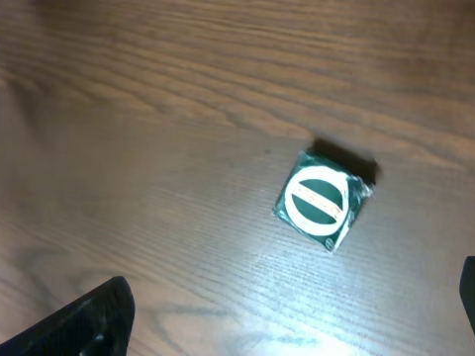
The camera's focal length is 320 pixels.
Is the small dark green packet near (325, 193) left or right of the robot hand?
For the small dark green packet near (325, 193), it's right.
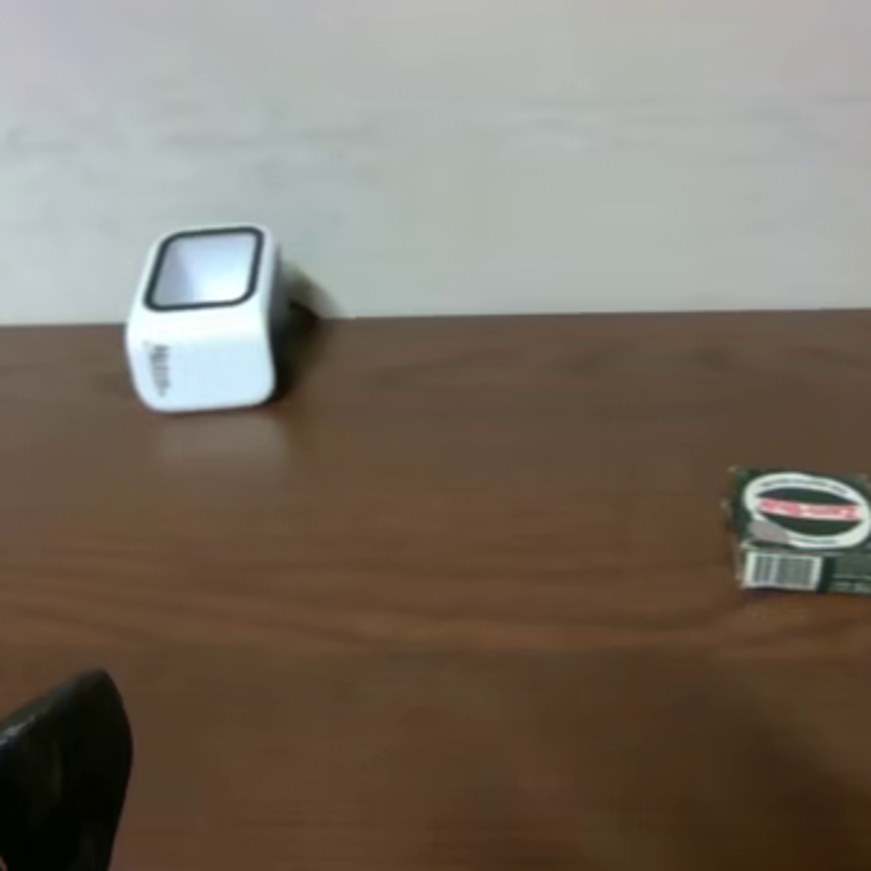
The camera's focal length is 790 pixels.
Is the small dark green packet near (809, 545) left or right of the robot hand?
For the small dark green packet near (809, 545), it's right.
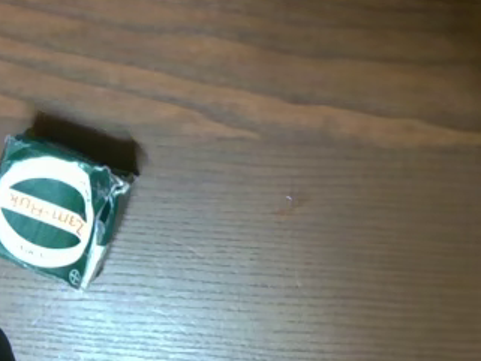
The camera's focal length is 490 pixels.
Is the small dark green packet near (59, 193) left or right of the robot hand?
For the small dark green packet near (59, 193), it's left.
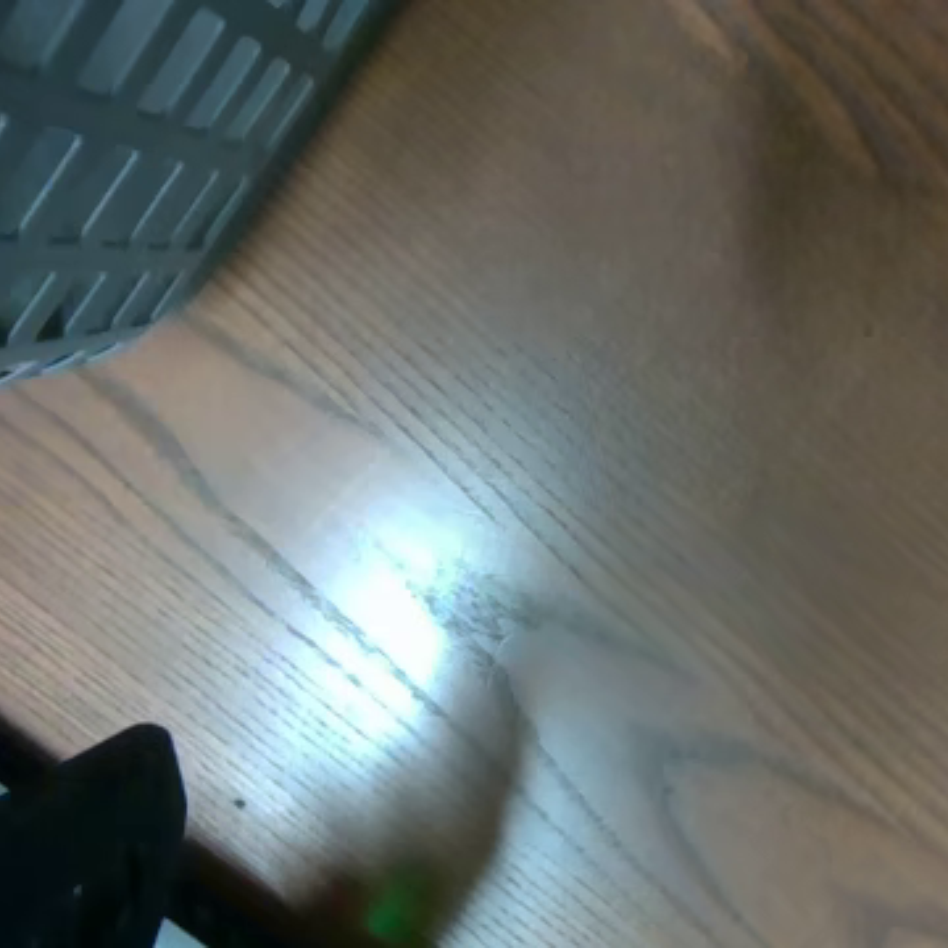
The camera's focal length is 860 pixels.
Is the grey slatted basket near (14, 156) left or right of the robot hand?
For the grey slatted basket near (14, 156), it's left.
